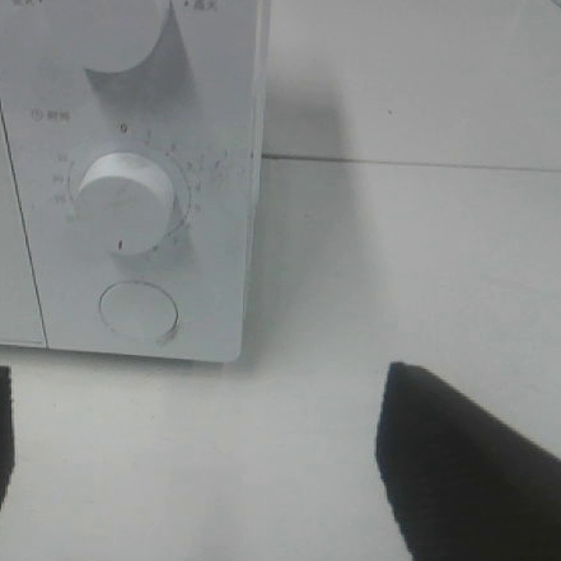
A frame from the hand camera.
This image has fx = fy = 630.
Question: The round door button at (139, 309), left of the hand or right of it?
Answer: left

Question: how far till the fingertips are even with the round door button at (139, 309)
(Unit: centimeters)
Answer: about 15.6 centimeters

